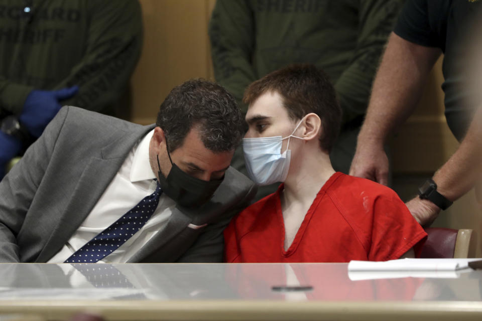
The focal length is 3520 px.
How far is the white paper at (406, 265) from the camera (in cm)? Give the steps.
Edges: (348, 264), (468, 264)
Actual span ≈ 25.4 cm
Apparent span = 468 − 348 = 120 px
Distance = focal length × actual span / apparent span = 3520 × 25.4 / 120 = 745.1 cm
